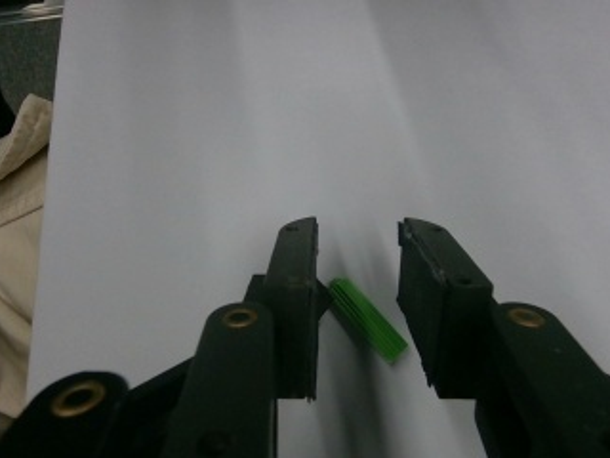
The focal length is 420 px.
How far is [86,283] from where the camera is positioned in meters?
0.12

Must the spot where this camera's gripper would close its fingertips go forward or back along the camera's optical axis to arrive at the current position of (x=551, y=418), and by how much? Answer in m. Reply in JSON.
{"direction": "back", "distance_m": 0.066}

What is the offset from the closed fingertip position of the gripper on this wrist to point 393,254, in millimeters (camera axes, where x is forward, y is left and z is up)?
(3, -11, -1)

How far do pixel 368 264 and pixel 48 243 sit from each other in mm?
93

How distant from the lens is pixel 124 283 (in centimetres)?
11.8

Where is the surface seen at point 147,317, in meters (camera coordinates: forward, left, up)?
(0.114, 0.042, -0.024)

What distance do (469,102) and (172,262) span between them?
0.11 m

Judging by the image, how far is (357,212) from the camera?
12.1 cm

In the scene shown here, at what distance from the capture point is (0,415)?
154 mm

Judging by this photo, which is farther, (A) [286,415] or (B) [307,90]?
(B) [307,90]

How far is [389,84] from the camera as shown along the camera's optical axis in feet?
0.45

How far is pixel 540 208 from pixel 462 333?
2.75 inches

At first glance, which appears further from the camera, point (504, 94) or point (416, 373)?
point (504, 94)

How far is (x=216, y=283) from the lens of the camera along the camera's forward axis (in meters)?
0.12

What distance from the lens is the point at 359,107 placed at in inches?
5.32

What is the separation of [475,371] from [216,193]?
8.7cm

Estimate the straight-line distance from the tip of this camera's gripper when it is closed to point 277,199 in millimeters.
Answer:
30

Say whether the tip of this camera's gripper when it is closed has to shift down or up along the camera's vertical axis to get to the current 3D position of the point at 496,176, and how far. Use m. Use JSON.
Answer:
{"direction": "up", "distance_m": 0.022}

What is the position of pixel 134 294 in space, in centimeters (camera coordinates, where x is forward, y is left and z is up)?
(11.6, 4.7, -1.8)

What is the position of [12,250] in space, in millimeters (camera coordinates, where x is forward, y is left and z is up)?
(176, 121, -9)

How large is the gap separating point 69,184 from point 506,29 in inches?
6.18

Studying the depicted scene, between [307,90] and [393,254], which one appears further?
[307,90]

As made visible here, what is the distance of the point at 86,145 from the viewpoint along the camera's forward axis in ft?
0.45

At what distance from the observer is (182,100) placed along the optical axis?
141 mm
